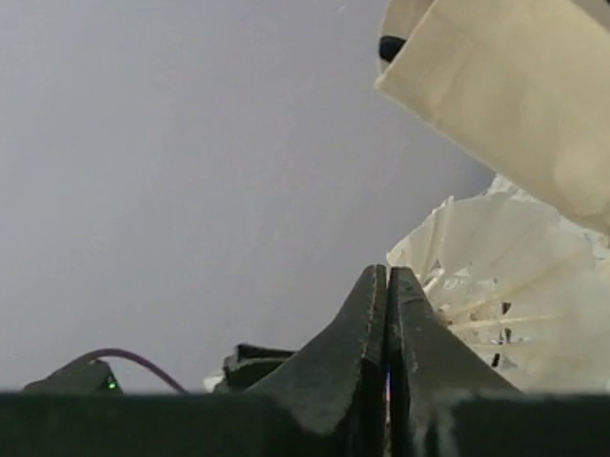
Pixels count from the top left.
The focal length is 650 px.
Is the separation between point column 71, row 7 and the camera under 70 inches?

yes

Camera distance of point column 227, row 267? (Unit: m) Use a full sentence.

Point column 227, row 267 is at a depth of 0.820 metres.

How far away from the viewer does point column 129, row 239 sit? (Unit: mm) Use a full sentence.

Point column 129, row 239 is at a depth of 795 millimetres.

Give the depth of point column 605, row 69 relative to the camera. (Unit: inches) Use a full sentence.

Point column 605, row 69 is at a depth of 18.2 inches.

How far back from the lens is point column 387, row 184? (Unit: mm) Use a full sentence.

Along the camera's viewing axis, point column 387, row 184 is 848 millimetres out.

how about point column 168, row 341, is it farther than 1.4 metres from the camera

no

